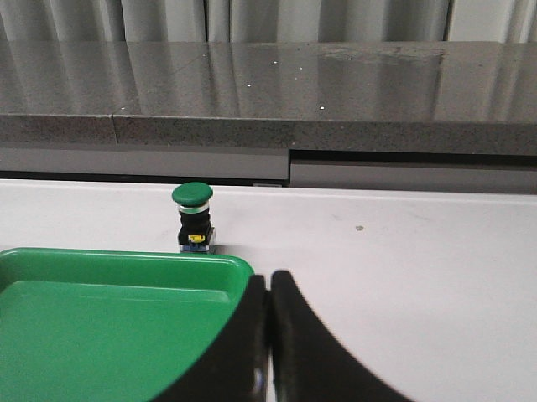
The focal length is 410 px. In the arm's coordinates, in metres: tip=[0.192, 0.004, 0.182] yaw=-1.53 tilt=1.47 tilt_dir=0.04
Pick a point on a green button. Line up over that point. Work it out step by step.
Green button: pixel (192, 214)
Going straight down, the gripper lands: below the picture
Offset right in the picture: about -0.073 m
Offset up in the picture: about 0.242 m
Picture right, in the arm's axes = (cos(yaw), sin(yaw)) = (cos(-1.53), sin(-1.53)) = (0.041, -0.999)
Picture up, in the arm's axes = (-sin(yaw), cos(yaw)) = (0.999, 0.041)
Move = offset right * picture right + offset up * picture up = -0.073 * (0.041, -0.999) + 0.242 * (0.999, 0.041) = (0.239, 0.083) m
Goal = tip + move = (0.192, 0.004) + (0.239, 0.083) = (0.431, 0.087) m
Distance to move = sqrt(0.239^2 + 0.083^2) = 0.253 m
Lined up to begin with (within 0.02 m)? 0.253 >= 0.02, so no
